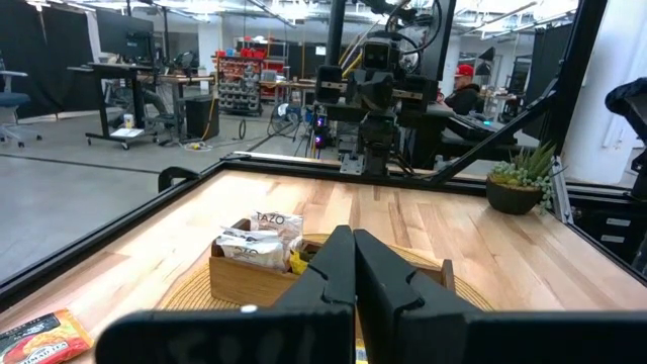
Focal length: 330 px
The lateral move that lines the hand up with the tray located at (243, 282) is 4.5 inches left.
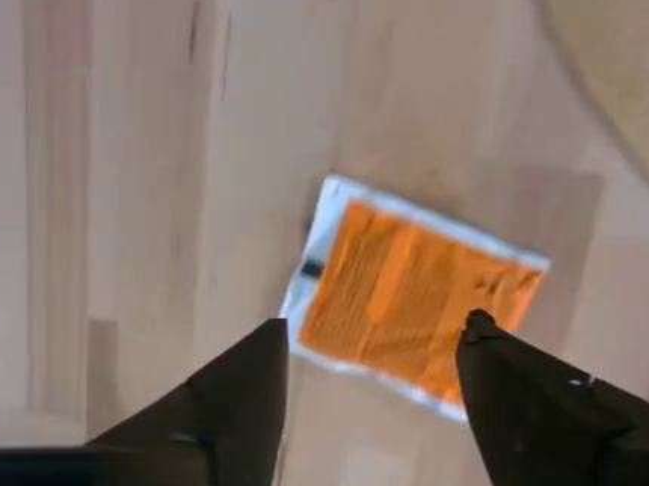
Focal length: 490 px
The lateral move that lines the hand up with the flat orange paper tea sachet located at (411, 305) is 0.6 inches right.
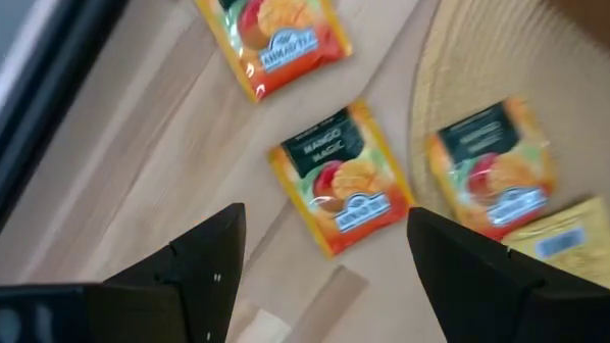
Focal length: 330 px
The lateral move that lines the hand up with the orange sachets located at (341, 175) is 0.5 inches right.
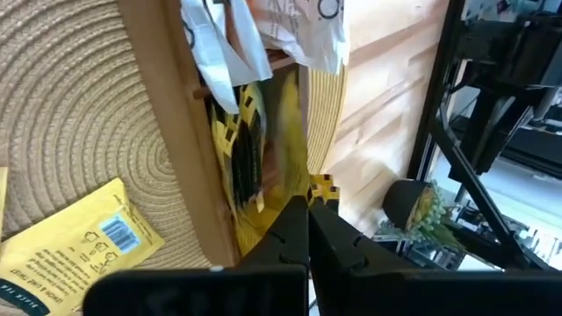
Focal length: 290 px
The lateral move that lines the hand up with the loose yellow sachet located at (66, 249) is 5.1 inches left.
